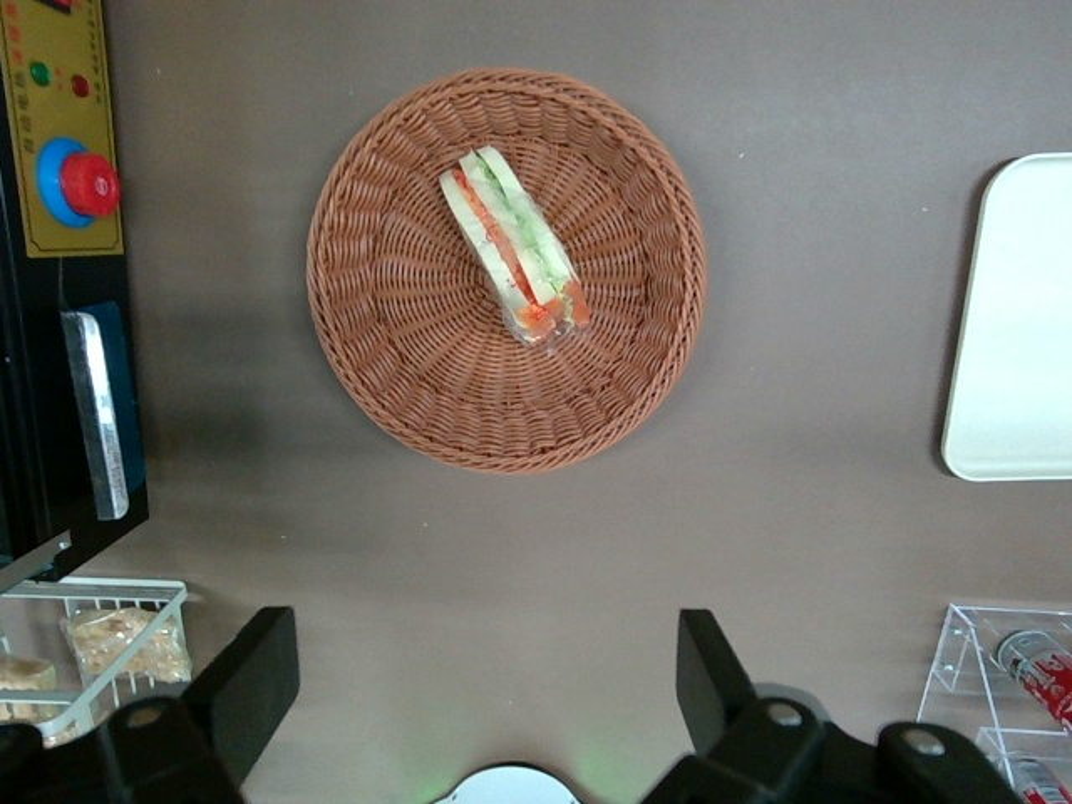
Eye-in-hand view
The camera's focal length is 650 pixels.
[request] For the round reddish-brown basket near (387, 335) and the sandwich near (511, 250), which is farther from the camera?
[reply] Given the round reddish-brown basket near (387, 335) and the sandwich near (511, 250), the farther one from the lens is the round reddish-brown basket.
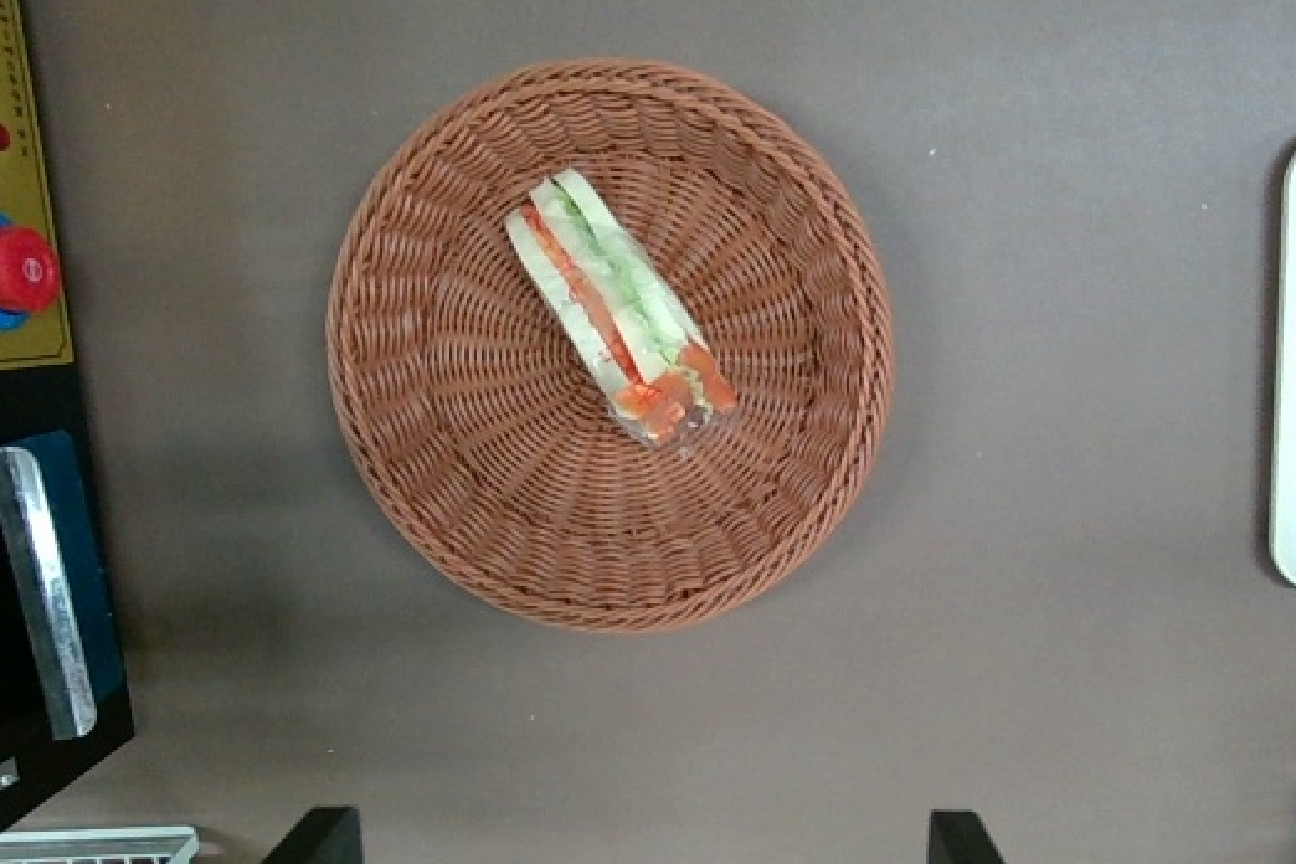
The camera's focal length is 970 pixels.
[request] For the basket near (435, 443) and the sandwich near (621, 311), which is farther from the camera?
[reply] Given the basket near (435, 443) and the sandwich near (621, 311), the farther one from the lens is the basket.
